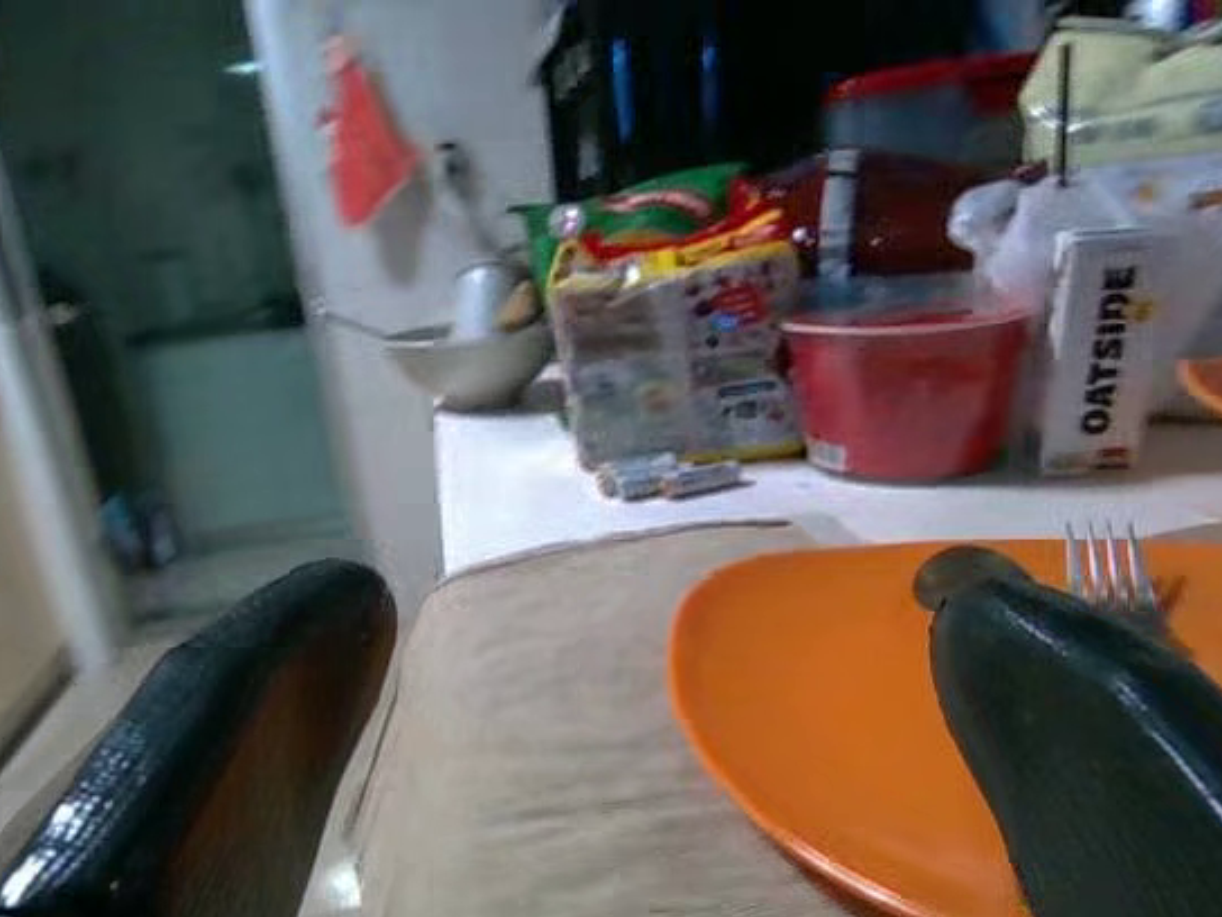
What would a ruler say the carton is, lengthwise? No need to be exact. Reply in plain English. Based on the photo, the length of the carton is estimated at 11 cm.
